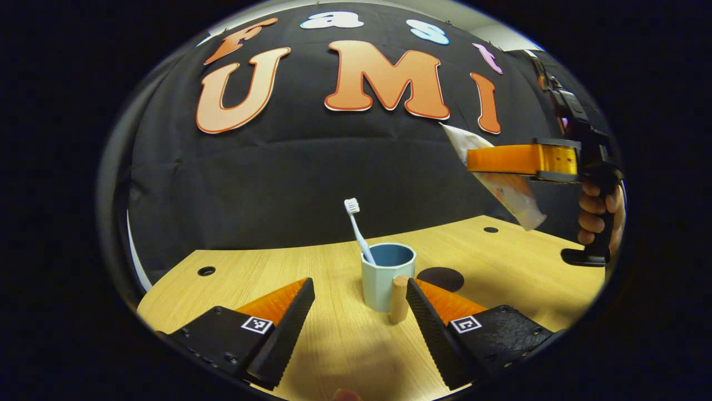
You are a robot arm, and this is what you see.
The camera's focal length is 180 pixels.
- 0.1 m: is point (383, 325) farther than that from the camera? (yes/no)
- Yes
- 0.6 m: is point (378, 161) farther than that from the camera? (yes/no)
- No
- 0.8 m: is point (482, 257) farther than that from the camera? (yes/no)
- No
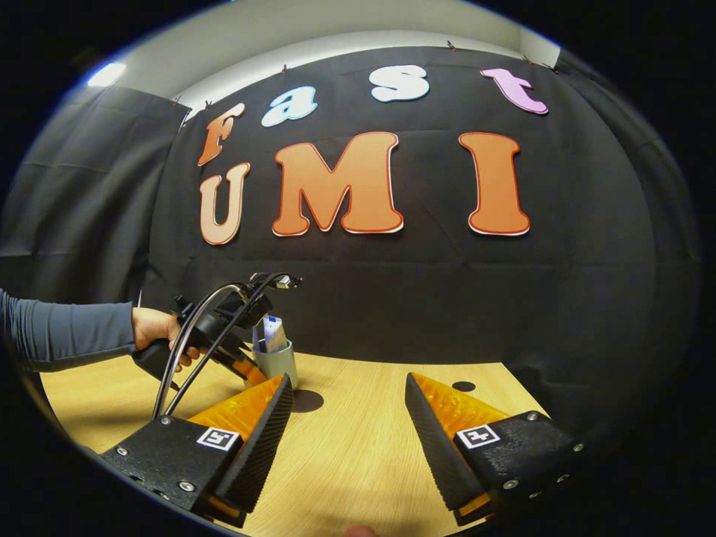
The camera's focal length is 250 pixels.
- 0.1 m: is point (522, 407) farther than that from the camera? (yes/no)
- Yes
- 0.2 m: is point (408, 429) farther than that from the camera? (yes/no)
- Yes
- 0.39 m: is point (336, 140) farther than that from the camera? (yes/no)
- Yes
